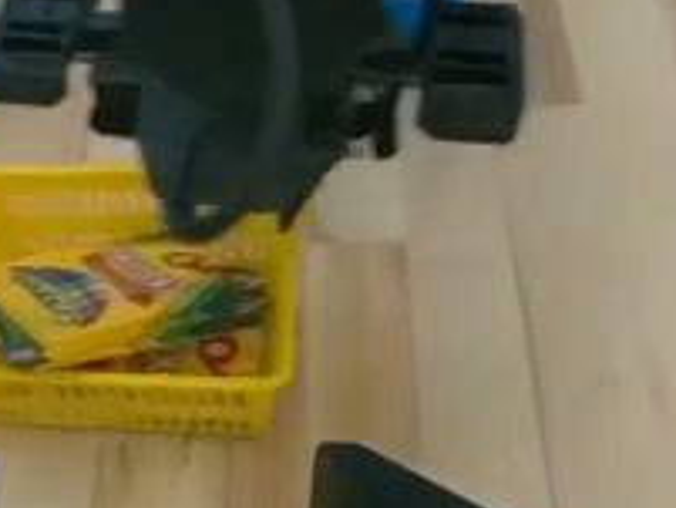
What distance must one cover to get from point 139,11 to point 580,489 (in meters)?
0.268

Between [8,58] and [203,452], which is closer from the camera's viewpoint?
[8,58]

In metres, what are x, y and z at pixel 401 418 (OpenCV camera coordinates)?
(0.023, 0.067, 0.457)

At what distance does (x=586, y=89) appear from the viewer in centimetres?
57.6

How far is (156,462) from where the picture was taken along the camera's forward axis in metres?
0.444

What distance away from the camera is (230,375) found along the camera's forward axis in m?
0.433

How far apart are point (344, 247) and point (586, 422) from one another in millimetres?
130

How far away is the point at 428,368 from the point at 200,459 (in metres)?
0.102

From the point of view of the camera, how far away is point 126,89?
368mm

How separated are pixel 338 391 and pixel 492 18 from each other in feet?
0.542

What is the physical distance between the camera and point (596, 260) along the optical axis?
507 mm

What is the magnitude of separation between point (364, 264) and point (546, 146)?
0.109 meters

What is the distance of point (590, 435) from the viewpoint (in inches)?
17.76

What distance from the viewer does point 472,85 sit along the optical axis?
0.361 metres

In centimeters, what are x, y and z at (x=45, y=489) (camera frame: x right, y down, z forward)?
(-12.0, 9.8, 43.5)

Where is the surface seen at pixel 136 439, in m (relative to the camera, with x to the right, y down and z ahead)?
(-0.084, 0.078, 0.451)

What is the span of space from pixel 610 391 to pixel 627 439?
0.073 feet

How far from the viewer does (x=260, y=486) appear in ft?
1.434

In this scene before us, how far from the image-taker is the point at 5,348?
389 millimetres
